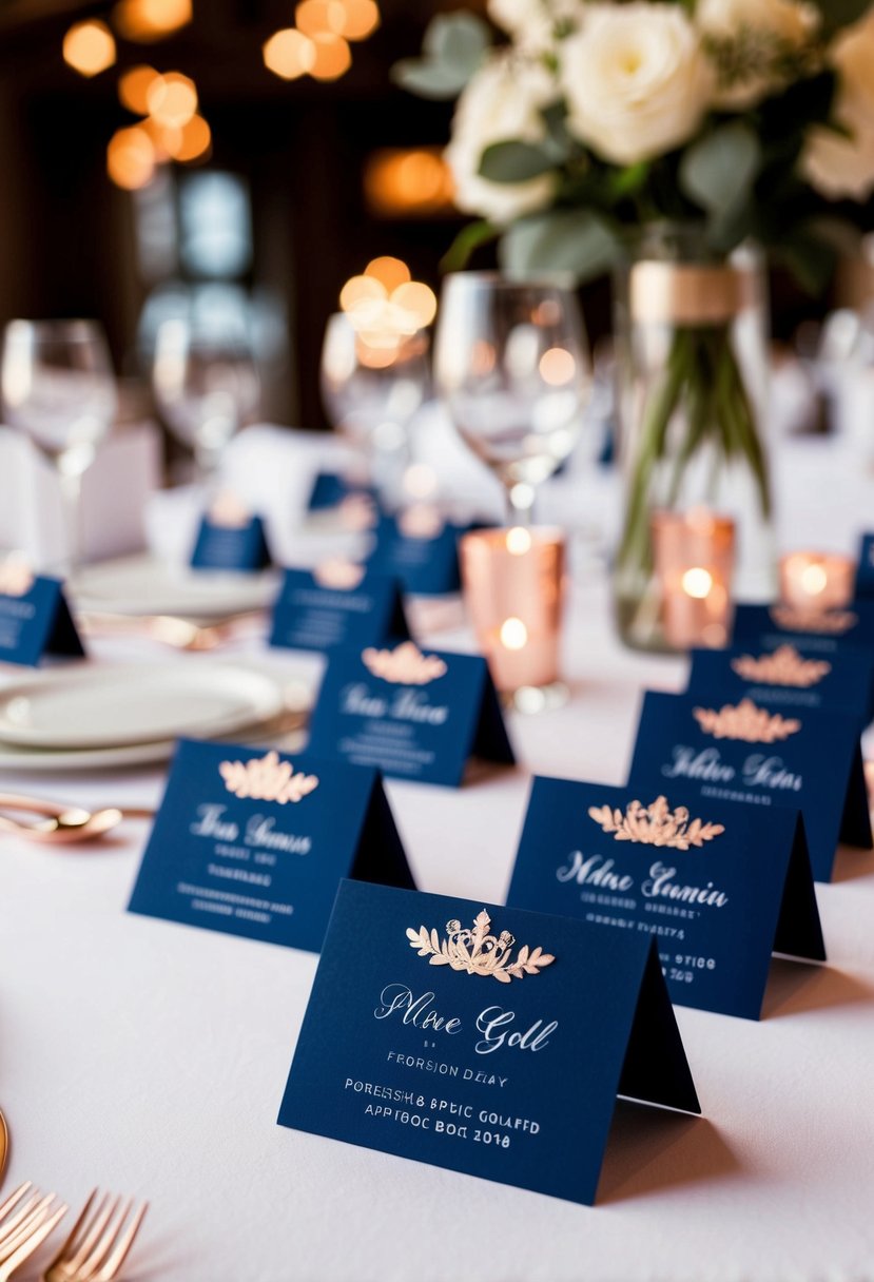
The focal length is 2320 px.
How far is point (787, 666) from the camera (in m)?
1.094
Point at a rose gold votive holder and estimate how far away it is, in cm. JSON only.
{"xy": [516, 601], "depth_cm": 120.8}
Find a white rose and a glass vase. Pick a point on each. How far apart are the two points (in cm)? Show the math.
White rose: pixel (500, 122), depth ≈ 130.6 cm
Glass vase: pixel (691, 414), depth ≈ 130.3 cm
Offset in the image plane ≈ 19.6 cm
Depth offset = 130.6 - 130.3 = 0.3 cm
Distance = √(offset in the image plane² + depth offset²) = √(19.6² + 0.3²) = 19.6 cm
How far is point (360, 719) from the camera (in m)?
1.115
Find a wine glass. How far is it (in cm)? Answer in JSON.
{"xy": [511, 377], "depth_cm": 117.8}
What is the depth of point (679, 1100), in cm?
81.8
